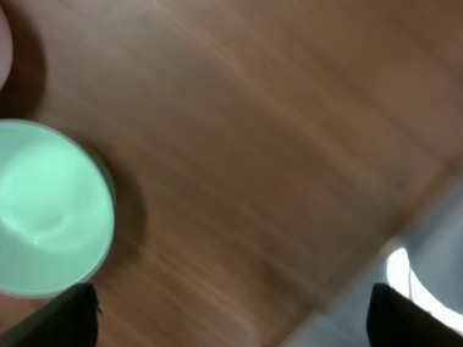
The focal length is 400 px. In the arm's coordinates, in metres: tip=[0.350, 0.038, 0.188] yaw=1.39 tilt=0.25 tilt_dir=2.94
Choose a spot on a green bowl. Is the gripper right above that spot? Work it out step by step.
Green bowl: pixel (21, 193)
Where the gripper would land: (232, 153)
Gap right in the picture: about -0.157 m
Gap up in the picture: about -0.032 m
Picture right, in the arm's axes = (cos(yaw), sin(yaw)) = (cos(1.39), sin(1.39)) = (0.180, 0.984)
Picture up, in the arm's axes = (-sin(yaw), cos(yaw)) = (-0.984, 0.180)
Move = gap right * picture right + gap up * picture up = -0.157 * (0.180, 0.984) + (-0.032) * (-0.984, 0.180) = (0.003, -0.160) m
New position = tip + move = (0.350, 0.038) + (0.003, -0.160) = (0.353, -0.122) m
Distance to move = sqrt(0.003^2 + (-0.160)^2) = 0.160 m
Lined up (within 0.02 m)? 0.160 >= 0.02, so no
